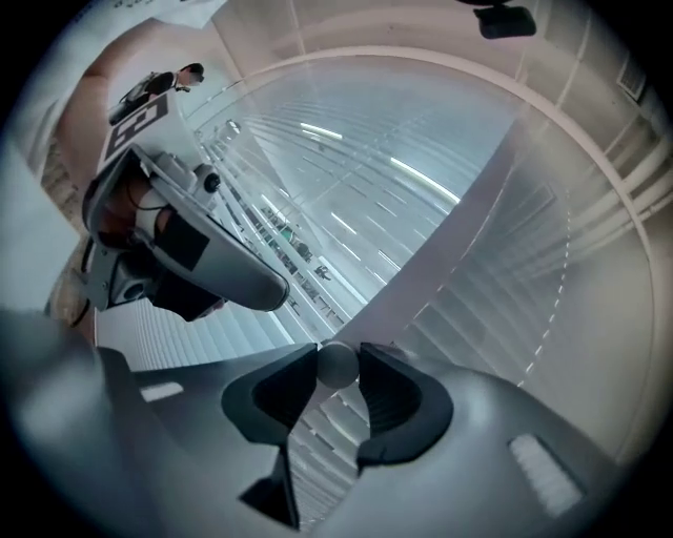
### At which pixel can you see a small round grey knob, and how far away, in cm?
(337, 365), 10.3 cm

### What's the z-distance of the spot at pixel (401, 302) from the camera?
The spot at pixel (401, 302) sits about 10.8 cm away.

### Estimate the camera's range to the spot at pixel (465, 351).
It's 12.0 cm away.

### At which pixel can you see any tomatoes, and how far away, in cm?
No tomatoes in view, so I can't say.

